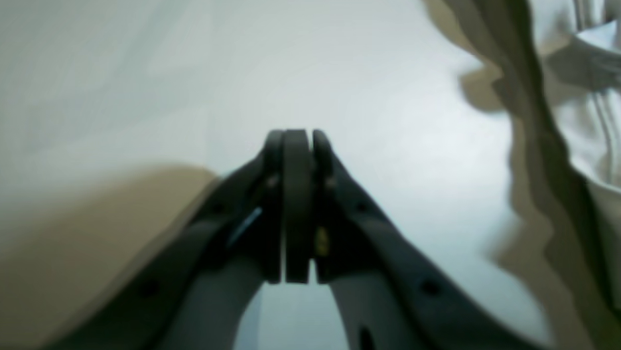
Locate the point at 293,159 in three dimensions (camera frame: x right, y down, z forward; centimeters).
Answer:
(-0.5, -0.5, 10.5)

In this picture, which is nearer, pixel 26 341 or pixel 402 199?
pixel 26 341

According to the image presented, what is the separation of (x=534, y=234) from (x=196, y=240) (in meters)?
0.178

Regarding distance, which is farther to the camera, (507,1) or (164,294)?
(507,1)

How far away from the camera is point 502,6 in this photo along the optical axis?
0.197 metres

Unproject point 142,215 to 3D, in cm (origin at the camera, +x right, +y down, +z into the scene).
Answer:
(-6.1, 1.5, 12.7)

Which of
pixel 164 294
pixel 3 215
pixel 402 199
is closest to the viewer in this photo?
pixel 164 294

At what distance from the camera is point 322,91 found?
15.5 cm

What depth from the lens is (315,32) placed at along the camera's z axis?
15.6 centimetres

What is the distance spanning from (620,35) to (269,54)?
0.185 meters

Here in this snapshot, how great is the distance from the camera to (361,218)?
0.268ft

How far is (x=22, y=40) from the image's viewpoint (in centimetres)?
11.9

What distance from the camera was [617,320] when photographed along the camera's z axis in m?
0.200

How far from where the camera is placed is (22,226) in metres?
0.115

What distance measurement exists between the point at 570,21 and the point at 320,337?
0.647 ft

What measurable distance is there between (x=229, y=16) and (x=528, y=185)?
0.166m

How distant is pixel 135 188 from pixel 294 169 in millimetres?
64

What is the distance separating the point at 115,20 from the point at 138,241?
8.3cm

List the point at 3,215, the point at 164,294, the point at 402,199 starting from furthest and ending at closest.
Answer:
the point at 402,199 > the point at 3,215 > the point at 164,294

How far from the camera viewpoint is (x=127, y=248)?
12.5 cm

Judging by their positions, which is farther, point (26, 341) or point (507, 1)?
point (507, 1)

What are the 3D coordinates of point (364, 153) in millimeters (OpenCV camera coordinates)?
(23, -10, 159)

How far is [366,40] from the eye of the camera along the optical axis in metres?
0.165
